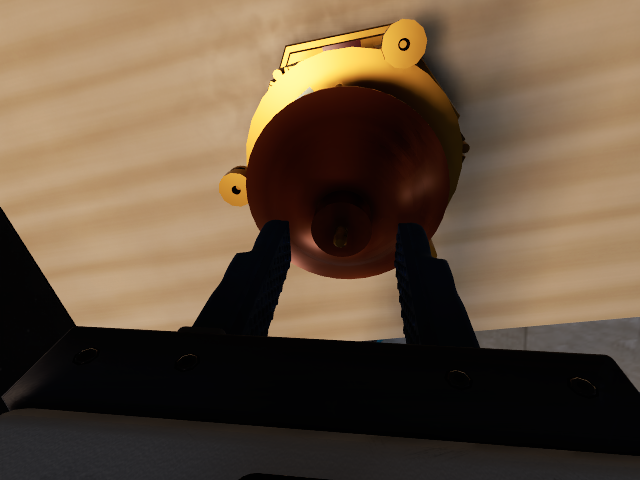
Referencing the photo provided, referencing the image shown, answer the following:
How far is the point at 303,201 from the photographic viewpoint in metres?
0.19

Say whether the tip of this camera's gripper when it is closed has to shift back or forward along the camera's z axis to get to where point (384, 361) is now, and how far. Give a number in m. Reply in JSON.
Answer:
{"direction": "back", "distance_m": 0.092}

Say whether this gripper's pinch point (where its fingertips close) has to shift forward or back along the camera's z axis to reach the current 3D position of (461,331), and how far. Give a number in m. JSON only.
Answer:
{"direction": "back", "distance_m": 0.067}

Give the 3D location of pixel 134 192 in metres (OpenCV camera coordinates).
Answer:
(-0.206, -0.053, 0.418)

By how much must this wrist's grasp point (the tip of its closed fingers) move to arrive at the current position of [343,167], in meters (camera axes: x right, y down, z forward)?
(0.001, -0.035, 0.015)

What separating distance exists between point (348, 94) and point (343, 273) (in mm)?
104

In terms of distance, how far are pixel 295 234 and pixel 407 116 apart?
0.08 m

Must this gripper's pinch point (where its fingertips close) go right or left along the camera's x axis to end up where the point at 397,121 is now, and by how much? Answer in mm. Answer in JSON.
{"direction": "right", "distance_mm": 29}

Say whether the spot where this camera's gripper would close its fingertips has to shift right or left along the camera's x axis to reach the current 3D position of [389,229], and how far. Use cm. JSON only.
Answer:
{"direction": "right", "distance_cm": 2.6}

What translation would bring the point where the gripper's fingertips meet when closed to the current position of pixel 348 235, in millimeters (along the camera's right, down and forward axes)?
(3, -3, 10)

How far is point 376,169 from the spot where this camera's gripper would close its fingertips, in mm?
42

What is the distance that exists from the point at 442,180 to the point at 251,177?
0.10 metres

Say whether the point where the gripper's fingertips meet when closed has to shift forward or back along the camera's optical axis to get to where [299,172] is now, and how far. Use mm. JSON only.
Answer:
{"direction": "forward", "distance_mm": 23}

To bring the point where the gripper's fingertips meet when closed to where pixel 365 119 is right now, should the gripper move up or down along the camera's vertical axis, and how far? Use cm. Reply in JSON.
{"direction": "up", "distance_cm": 6.0}

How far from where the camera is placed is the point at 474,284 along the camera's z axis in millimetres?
432

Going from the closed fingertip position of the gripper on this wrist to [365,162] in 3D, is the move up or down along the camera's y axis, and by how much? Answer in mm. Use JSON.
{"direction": "up", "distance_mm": 38}

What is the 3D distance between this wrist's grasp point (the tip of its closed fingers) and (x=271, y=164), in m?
0.07

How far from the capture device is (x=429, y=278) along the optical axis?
118 mm

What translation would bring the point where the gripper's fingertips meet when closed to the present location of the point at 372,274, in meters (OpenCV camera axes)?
(0.023, 0.021, 0.071)

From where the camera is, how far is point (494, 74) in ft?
1.08
